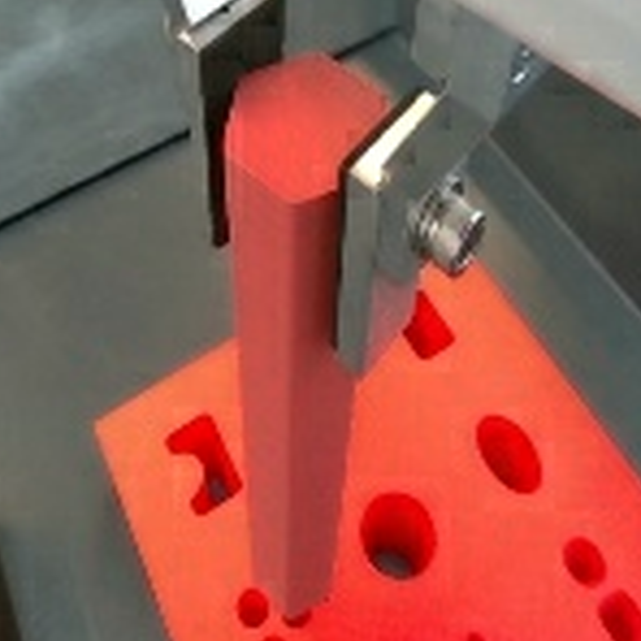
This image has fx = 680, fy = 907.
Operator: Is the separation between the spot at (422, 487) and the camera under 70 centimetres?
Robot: Yes.
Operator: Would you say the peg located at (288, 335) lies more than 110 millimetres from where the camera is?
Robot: Yes.
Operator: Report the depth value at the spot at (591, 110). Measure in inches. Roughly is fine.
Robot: Approximately 17 inches.
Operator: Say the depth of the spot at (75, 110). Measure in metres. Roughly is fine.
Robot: Approximately 0.50 metres.
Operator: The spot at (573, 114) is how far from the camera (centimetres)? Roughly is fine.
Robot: Approximately 46 centimetres.
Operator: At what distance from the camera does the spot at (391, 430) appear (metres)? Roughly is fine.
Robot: Approximately 0.35 metres.
